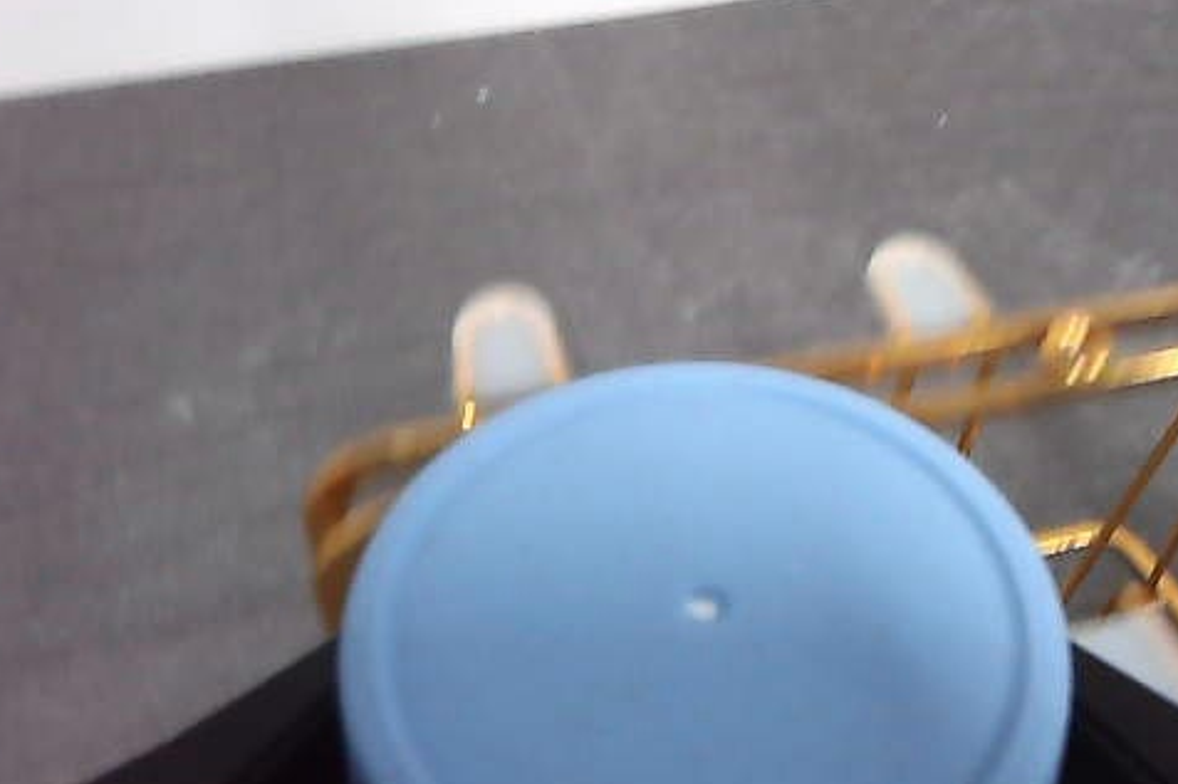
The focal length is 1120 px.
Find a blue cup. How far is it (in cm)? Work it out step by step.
Position in the image: (709, 651)
Edge pixels: (342, 681), (1067, 681)
Span in the image = 1067 - 342 = 725 px
True span: about 5.6 cm
Depth = focal length * true span / span in the image = 1120 * 5.6 / 725 = 8.7 cm
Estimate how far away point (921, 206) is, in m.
0.481
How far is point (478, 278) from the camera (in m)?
0.436
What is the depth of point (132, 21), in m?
0.503
